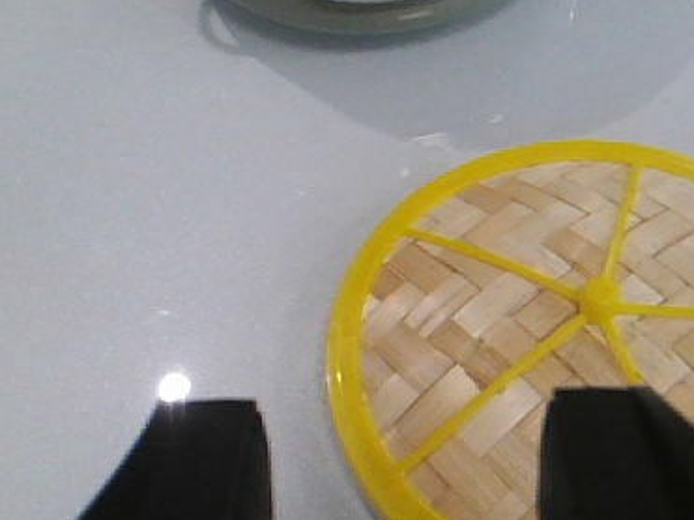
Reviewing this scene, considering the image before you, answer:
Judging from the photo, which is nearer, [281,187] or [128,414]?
[128,414]

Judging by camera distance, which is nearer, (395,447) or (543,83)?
(395,447)

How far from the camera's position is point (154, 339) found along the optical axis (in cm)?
42.6

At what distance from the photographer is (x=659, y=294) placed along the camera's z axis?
36.7cm

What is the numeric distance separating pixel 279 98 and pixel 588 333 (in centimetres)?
23.3

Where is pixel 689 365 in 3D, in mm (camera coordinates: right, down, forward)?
(130, 40, 349)

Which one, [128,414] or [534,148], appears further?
[534,148]

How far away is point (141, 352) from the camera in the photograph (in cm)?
42.3

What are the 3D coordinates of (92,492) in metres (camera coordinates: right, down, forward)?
(-0.103, 0.094, 0.387)

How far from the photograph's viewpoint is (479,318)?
14.65 inches

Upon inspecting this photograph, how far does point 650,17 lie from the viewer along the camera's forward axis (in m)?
0.52

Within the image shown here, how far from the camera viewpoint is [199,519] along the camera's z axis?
0.09 meters

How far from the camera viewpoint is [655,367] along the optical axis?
34.8 centimetres

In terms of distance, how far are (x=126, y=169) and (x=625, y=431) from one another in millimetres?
419

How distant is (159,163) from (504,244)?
0.20 meters

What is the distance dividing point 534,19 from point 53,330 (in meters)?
0.31

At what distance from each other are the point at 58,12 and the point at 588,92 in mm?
326

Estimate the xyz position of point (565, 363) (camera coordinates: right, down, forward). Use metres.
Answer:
(0.084, 0.040, 0.353)

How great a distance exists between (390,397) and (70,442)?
0.456 ft

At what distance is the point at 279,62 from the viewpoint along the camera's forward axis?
0.53 m

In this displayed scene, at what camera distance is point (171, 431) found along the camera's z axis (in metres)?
0.10

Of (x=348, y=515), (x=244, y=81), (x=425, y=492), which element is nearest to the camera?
(x=425, y=492)

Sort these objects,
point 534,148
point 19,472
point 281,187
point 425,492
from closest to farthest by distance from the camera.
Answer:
point 425,492, point 19,472, point 534,148, point 281,187
